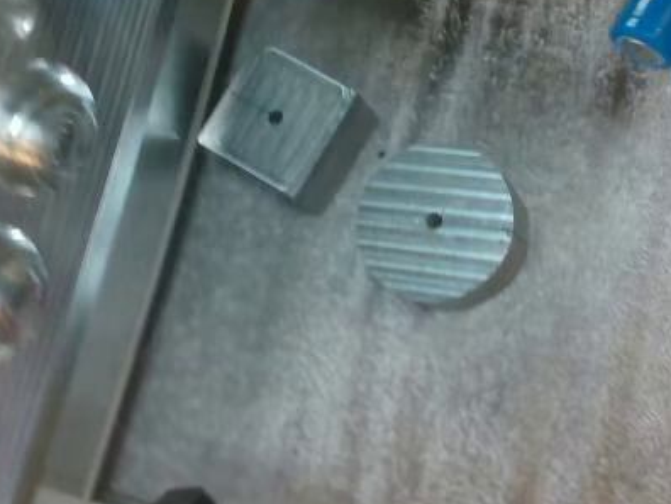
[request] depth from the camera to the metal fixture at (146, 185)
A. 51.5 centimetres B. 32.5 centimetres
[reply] B.
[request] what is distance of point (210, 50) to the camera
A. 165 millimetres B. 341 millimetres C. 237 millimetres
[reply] B.
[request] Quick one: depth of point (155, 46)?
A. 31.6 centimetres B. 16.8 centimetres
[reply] A.
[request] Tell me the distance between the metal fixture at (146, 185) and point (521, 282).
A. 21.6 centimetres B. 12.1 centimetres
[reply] B.
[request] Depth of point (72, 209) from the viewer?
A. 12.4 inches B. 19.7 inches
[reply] A.
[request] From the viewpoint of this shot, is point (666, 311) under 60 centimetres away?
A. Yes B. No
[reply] A.
